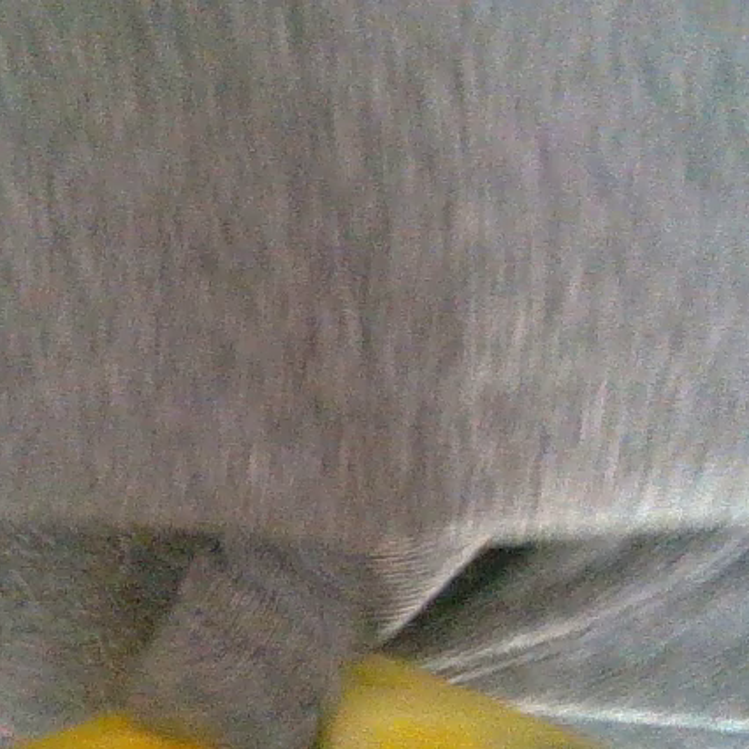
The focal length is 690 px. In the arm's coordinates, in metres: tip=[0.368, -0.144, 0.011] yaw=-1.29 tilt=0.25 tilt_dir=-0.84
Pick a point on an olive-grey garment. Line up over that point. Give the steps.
Olive-grey garment: at (248, 642)
Going straight down, the gripper lands at: (281, 679)
Gap right in the image: about -0.005 m
Gap up in the image: about 0.010 m
Image right, in the arm's axes = (cos(yaw), sin(yaw)) = (cos(-1.29), sin(-1.29)) = (0.277, -0.961)
Image up, in the arm's axes = (-sin(yaw), cos(yaw)) = (0.961, 0.277)
Move = gap right * image right + gap up * image up = -0.005 * (0.277, -0.961) + 0.010 * (0.961, 0.277) = (0.008, 0.008) m
Goal = tip + move = (0.368, -0.144) + (0.008, 0.008) = (0.376, -0.136) m
Length of the move = sqrt(0.008^2 + 0.008^2) = 0.011 m
Lined up before the move (within 0.02 m)? 0.011 < 0.02, so yes
